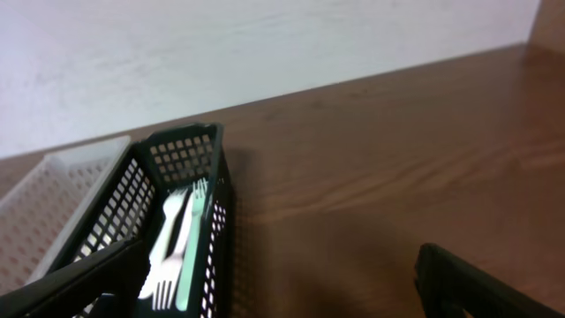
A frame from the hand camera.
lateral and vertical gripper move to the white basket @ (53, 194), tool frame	left: 0.286 metres and down: 0.118 metres
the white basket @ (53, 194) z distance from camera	0.355 metres
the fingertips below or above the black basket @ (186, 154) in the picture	below
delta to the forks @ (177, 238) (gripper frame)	left: 0.110 metres, down: 0.135 metres and forward: 0.169 metres
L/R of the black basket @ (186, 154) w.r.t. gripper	left
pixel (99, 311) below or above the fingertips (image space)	below
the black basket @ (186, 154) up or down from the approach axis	down
